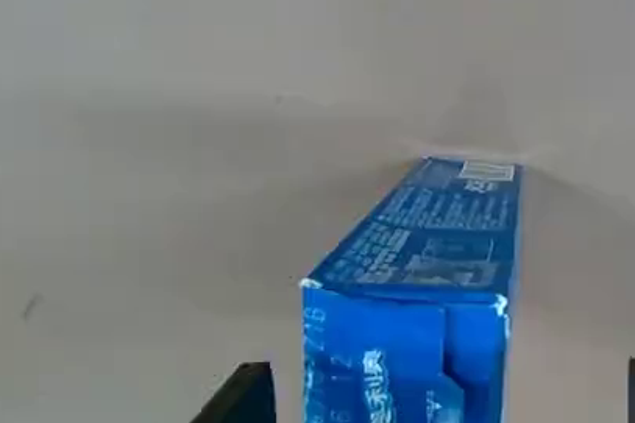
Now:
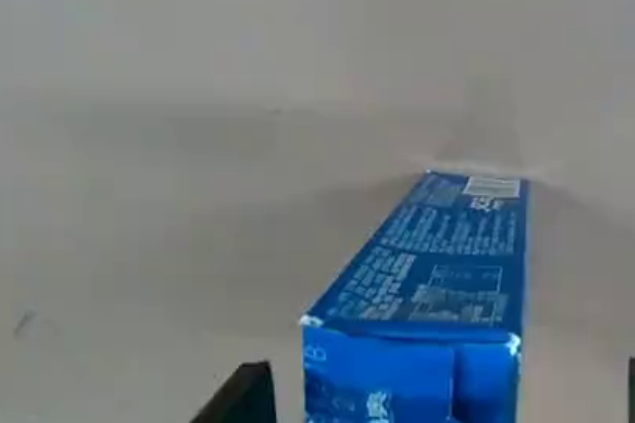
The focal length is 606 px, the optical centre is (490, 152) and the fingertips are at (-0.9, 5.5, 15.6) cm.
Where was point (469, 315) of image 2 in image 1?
[459, 280]
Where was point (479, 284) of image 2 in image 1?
[471, 255]
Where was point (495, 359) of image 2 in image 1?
[483, 319]
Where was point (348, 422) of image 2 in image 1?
[345, 378]
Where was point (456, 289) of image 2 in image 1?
[448, 259]
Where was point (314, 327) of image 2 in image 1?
[313, 288]
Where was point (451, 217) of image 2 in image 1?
[446, 198]
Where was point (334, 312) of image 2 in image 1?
[333, 277]
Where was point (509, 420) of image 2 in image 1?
[497, 379]
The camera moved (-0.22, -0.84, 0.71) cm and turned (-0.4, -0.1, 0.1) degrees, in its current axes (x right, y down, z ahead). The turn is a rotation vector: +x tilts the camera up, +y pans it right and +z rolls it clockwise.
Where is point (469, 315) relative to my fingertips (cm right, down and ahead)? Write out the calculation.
Same point in image 1: (459, 280)
Lens distortion: small
With the camera's turn undone = (459, 280) rotated by (0.4, 0.1, -0.1) degrees = (460, 276)
Shift in y = 276 - 315 = -39 px
Pixels from centre = 276 - 152 = 124 px
Depth = (focal length * move down - pixels from centre * move ahead) / shift = (606 * (-0.84) - 124 * 0.71) / (-39) = (-509.04 - 88.04) / (-39) = -597.08 / (-39) = 15.3 cm
Right of the camera = (x - centre x) * depth / focal length = (469 - 490) * 15.3 / 606 = -0.5 cm
Down from the camera = (y - centre y) * depth / focal length = (315 - 152) * 15.3 / 606 = 4.1 cm
From the fingertips = (right, down, depth) - fingertips = (-0.5, 4.1, 15.3) - (-0.9, 5.5, 15.6) = (0.4, -1.4, -0.3) cm
Between the fingers? maybe
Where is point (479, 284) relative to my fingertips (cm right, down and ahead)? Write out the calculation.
Same point in image 1: (471, 255)
Lens distortion: small
With the camera's turn undone = (471, 255) rotated by (0.4, 0.1, -0.1) degrees = (472, 251)
Shift in y = 251 - 284 = -33 px
Pixels from centre = 251 - 152 = 99 px
Depth = (focal length * move down - pixels from centre * move ahead) / shift = (606 * (-0.84) - 99 * 0.71) / (-33) = (-509.04 - 70.29) / (-33) = -579.33 / (-33) = 17.6 cm
Right of the camera = (x - centre x) * depth / focal length = (479 - 490) * 17.6 / 606 = -0.3 cm
Down from the camera = (y - centre y) * depth / focal length = (284 - 152) * 17.6 / 606 = 3.8 cm
From the fingertips = (right, down, depth) - fingertips = (-0.3, 3.8, 17.6) - (-0.9, 5.5, 15.6) = (0.6, -1.7, 2.0) cm
Between the fingers? no
